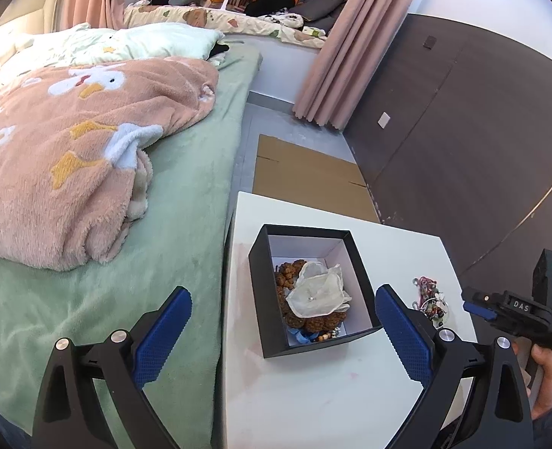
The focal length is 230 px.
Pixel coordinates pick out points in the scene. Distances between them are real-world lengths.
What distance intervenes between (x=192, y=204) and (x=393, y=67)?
1615 mm

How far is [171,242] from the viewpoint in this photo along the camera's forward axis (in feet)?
0.797

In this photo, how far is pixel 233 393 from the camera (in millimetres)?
164

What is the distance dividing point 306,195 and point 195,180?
0.834 metres

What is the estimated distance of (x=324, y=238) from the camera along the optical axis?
0.824 ft

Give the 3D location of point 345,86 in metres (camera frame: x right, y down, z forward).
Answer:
(0.482, -0.966, 1.375)

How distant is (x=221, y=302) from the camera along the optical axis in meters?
0.234

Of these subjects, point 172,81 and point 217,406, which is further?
point 172,81

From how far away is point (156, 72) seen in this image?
33.8cm

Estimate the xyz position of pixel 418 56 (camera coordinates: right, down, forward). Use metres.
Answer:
(0.834, -0.997, 0.911)

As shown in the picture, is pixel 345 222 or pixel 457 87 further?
pixel 457 87

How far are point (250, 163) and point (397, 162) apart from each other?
0.777 metres

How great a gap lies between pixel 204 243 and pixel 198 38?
0.737 meters

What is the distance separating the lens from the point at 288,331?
0.198m

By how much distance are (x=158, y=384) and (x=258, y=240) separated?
0.172 m

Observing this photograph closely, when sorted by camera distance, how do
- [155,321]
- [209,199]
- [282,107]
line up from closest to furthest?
[155,321] → [209,199] → [282,107]

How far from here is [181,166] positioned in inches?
12.77

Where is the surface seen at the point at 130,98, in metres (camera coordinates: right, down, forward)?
(-0.234, -0.200, 0.279)

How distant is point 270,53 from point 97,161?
62.44 inches

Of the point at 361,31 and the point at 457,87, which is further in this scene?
the point at 361,31

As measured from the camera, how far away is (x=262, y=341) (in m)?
0.202

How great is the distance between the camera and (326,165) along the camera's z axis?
1.349 metres

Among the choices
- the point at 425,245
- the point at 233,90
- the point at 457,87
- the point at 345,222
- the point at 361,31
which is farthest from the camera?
the point at 361,31
